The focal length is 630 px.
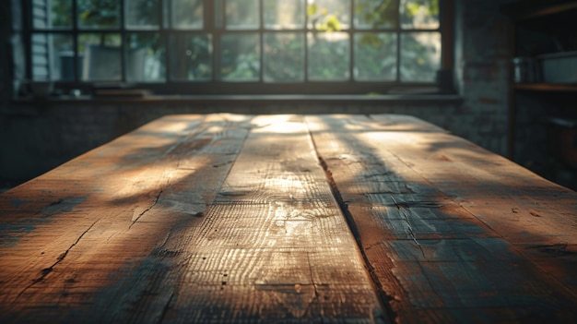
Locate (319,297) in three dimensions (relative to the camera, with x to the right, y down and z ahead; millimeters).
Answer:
(34, 149, 698)

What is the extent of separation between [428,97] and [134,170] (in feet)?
12.5

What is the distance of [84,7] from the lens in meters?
5.27

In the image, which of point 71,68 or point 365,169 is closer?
point 365,169

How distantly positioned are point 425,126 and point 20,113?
369 centimetres

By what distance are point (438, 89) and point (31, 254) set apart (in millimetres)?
4612

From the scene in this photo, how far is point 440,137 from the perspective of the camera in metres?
2.13

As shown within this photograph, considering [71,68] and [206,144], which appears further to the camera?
[71,68]

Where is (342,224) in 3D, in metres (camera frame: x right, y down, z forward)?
(0.09, 0.10, 1.00)

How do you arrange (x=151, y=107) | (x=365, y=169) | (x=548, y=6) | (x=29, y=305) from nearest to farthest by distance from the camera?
(x=29, y=305) < (x=365, y=169) < (x=548, y=6) < (x=151, y=107)

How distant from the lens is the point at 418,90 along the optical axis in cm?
511

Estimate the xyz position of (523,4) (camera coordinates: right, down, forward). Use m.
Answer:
(1.68, -1.13, 4.53)

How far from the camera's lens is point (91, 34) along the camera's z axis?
5262 mm

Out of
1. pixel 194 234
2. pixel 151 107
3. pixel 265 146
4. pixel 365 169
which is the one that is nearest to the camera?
pixel 194 234

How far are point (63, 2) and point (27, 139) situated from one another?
3.92 ft

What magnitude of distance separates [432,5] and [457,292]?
4.87 m

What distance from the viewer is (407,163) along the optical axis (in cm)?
161

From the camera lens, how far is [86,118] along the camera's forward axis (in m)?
5.04

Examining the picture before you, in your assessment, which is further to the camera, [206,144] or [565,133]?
[565,133]

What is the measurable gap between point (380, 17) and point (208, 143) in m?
3.54

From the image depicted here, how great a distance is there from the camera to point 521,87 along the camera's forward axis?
479 cm

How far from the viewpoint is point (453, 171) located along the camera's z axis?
1487 millimetres

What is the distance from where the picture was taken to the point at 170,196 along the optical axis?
4.02ft
